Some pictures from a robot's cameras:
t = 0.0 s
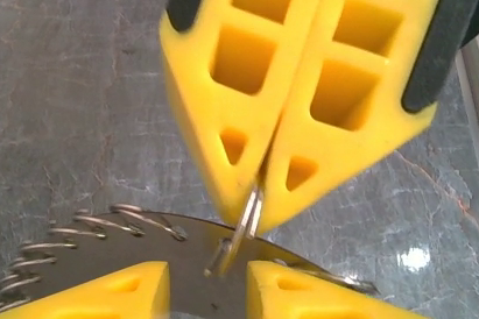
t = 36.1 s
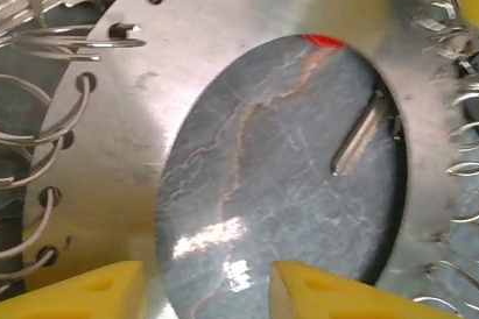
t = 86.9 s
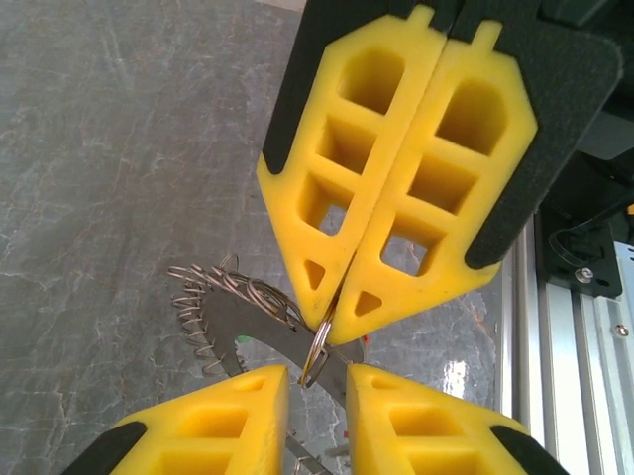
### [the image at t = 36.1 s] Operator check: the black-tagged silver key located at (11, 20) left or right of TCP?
Left, as far as I can tell.

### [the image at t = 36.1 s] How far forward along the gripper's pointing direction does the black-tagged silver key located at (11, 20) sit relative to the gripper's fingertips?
Close to 1.7 cm.

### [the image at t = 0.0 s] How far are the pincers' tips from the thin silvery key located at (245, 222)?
Estimated at 2.2 cm.

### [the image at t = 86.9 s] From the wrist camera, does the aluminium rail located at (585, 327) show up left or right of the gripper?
Confirmed: right.

